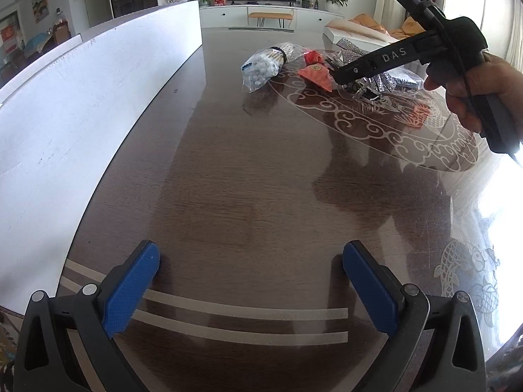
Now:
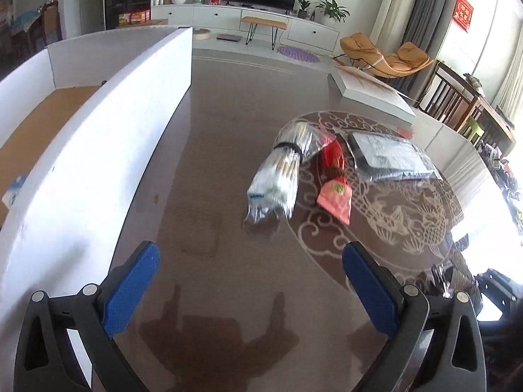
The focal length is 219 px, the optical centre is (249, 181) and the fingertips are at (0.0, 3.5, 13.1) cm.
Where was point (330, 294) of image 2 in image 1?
[319, 133]
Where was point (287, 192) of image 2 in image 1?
[270, 62]
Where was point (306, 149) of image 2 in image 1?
[290, 53]
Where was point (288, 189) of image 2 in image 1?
[271, 61]
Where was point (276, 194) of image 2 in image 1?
[262, 62]
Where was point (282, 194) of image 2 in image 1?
[266, 61]
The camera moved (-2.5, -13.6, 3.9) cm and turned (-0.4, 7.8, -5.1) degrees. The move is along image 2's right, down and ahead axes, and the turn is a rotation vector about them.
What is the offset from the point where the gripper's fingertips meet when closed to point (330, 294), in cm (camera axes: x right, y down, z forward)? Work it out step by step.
In image 1: (319, 133)
Lens distortion: too large to triangulate
Estimated depth ≈ 15.4 cm
Right of the camera ≈ 6.7 cm
Down from the camera ≈ 9.4 cm
Offset = (right, down, depth) - fingertips = (6.7, 9.4, 15.4) - (0.0, 3.5, 13.1) = (6.7, 5.9, 2.3) cm
Between the fingers? no
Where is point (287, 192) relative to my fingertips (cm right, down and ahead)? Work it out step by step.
In image 1: (270, 62)
Lens distortion: too large to triangulate
Estimated depth ≈ 16.9 cm
Right of the camera = (x - centre x) · depth / focal length = (287 - 249) · 16.9 / 219 = 2.9 cm
Down from the camera = (y - centre y) · depth / focal length = (192 - 181) · 16.9 / 219 = 0.8 cm
Offset = (right, down, depth) - fingertips = (2.9, 0.8, 16.9) - (0.0, 3.5, 13.1) = (2.9, -2.7, 3.8) cm
Between the fingers? no
